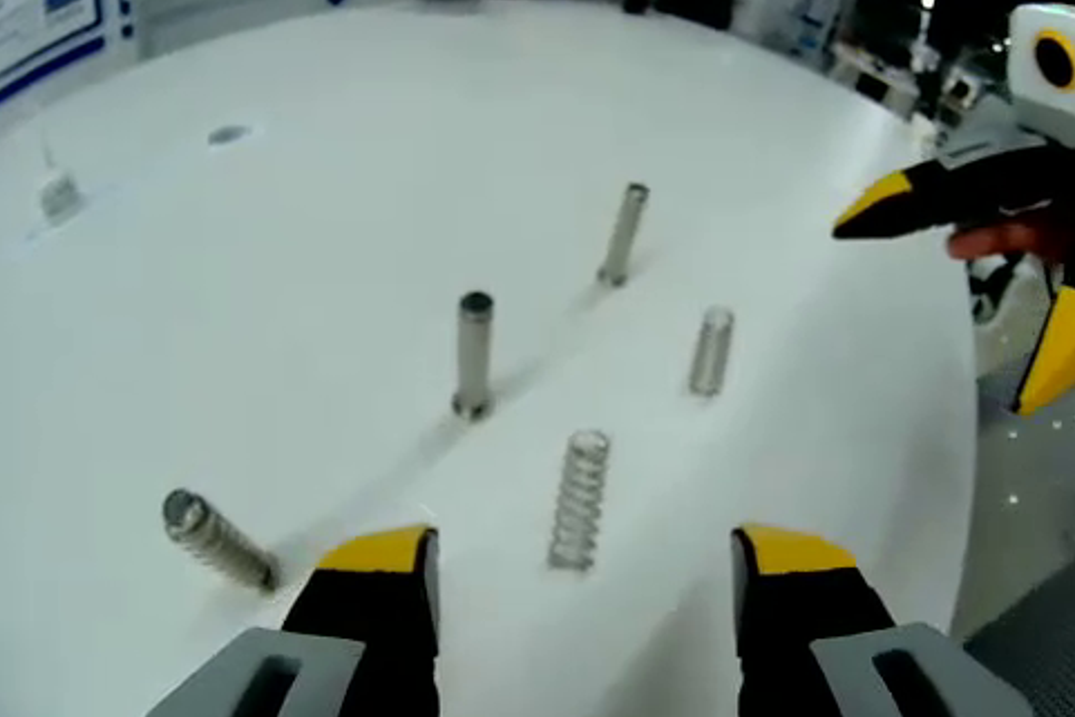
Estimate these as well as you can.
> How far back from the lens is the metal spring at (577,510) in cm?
Around 16.2 cm.
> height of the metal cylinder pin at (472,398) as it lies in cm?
It's 5.8 cm tall.
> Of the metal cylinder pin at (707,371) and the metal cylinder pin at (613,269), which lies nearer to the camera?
the metal cylinder pin at (707,371)
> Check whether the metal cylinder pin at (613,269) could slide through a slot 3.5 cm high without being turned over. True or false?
False.
